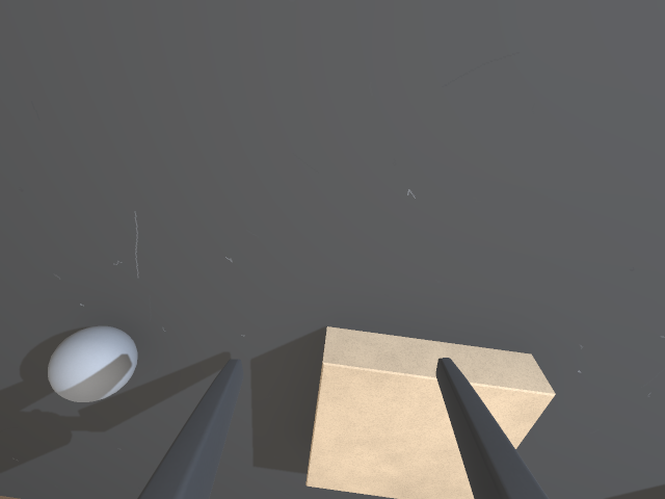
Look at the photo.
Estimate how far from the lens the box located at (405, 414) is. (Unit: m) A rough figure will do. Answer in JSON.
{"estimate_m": 0.18}

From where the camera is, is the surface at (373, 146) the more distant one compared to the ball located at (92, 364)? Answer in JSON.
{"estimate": false}

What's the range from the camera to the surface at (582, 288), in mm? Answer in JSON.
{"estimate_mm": 165}

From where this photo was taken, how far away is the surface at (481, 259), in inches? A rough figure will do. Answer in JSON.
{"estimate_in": 6}

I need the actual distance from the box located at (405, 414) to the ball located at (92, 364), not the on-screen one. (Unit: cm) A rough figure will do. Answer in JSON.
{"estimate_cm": 18}

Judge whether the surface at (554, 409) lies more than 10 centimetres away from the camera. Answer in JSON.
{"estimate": true}

